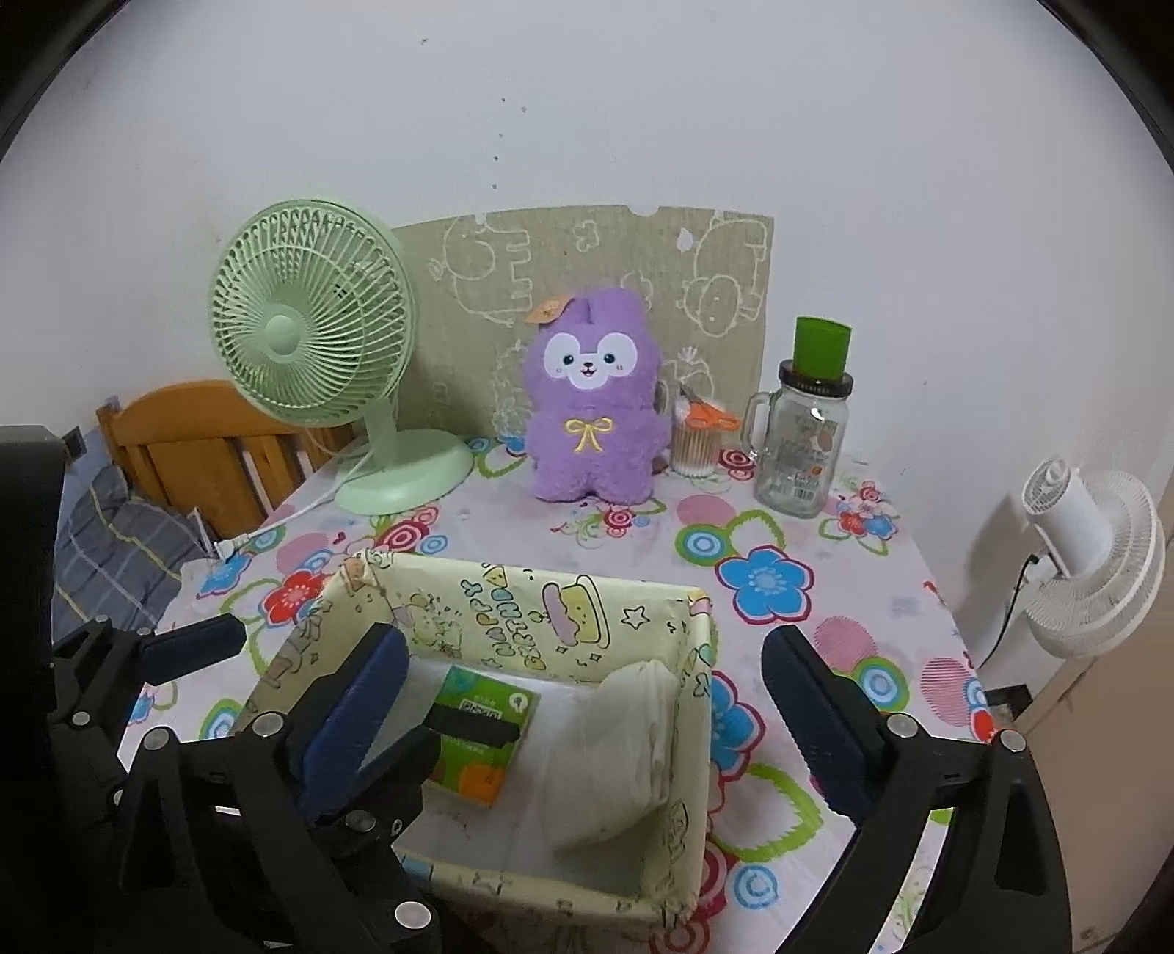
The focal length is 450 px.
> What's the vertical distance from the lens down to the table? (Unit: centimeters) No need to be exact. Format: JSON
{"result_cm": 25}
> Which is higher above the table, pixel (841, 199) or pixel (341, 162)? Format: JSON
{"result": "pixel (341, 162)"}
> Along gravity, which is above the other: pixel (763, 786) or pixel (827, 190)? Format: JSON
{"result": "pixel (827, 190)"}
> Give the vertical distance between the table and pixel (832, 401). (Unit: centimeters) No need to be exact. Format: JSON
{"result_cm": 12}
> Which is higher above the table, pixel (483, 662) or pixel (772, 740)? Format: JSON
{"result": "pixel (483, 662)"}
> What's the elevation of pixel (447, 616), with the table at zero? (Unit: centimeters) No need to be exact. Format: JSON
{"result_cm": 6}
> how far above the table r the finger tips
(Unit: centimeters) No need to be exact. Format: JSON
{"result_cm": 15}
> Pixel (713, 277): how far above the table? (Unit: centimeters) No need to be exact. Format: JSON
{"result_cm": 20}
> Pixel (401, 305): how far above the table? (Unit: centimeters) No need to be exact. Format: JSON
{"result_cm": 21}
